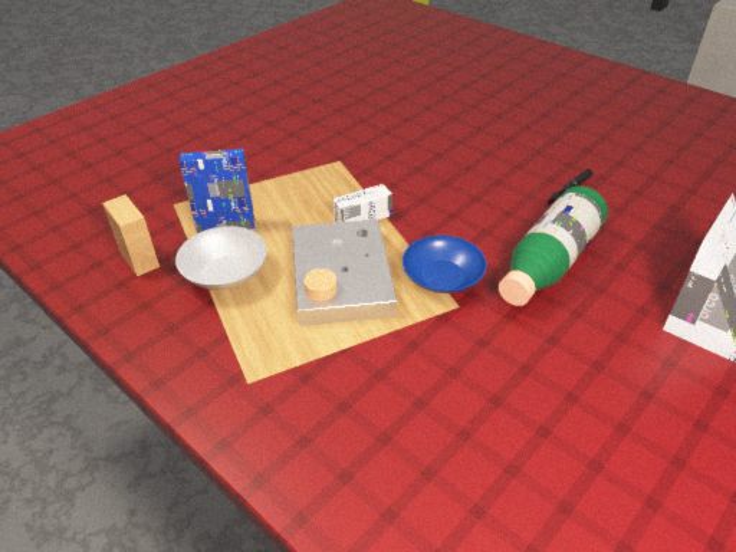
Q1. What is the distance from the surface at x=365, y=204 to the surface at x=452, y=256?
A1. 11.0 centimetres.

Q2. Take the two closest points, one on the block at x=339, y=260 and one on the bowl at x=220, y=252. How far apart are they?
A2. 2.7 centimetres.

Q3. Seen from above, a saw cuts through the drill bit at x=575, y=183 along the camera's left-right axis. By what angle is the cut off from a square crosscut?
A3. 46 degrees.

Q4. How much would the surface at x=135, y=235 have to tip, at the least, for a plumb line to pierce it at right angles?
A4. 90 degrees.

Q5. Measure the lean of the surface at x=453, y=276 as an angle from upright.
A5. 90 degrees.

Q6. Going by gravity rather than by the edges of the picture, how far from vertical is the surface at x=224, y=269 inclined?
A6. 90 degrees.

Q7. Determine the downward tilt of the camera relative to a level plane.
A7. 43 degrees.

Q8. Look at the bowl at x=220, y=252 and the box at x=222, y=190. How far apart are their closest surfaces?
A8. 2.7 centimetres.

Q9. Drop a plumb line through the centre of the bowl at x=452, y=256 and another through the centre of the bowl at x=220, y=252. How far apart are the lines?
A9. 21.7 centimetres.

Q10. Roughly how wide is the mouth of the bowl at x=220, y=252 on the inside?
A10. 8.4 centimetres.

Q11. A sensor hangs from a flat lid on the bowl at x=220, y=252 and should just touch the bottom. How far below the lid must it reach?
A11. 2.3 centimetres.

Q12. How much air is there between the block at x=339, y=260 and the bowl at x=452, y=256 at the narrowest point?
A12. 1.3 centimetres.

